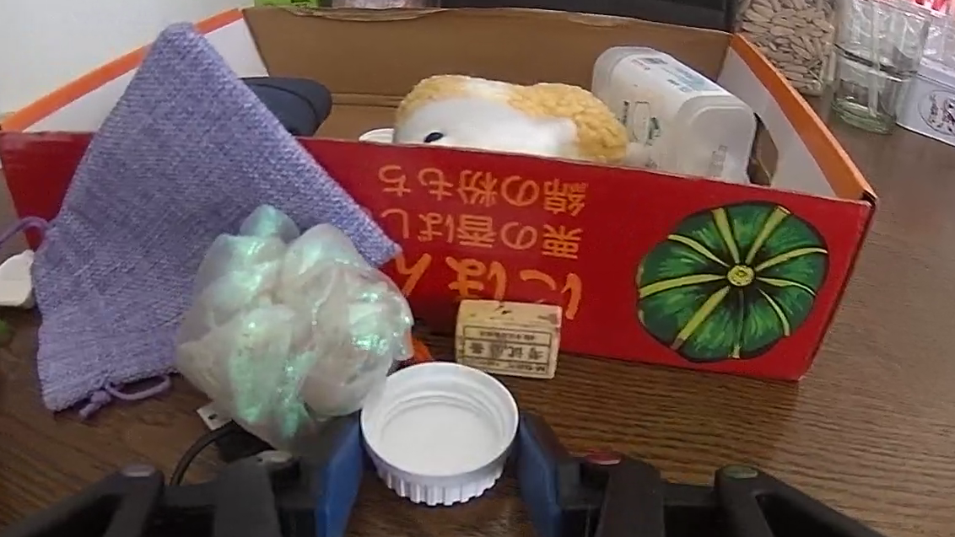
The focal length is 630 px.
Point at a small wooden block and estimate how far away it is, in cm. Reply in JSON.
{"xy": [509, 340], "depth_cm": 19.1}
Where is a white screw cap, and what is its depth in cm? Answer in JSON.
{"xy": [439, 433], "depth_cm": 13.3}
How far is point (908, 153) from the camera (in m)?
0.38
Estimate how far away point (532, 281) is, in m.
0.19
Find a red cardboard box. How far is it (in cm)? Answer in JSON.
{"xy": [608, 248], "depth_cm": 17.7}
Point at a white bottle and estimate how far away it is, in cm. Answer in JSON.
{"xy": [676, 113], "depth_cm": 24.0}
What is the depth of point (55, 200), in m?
0.22
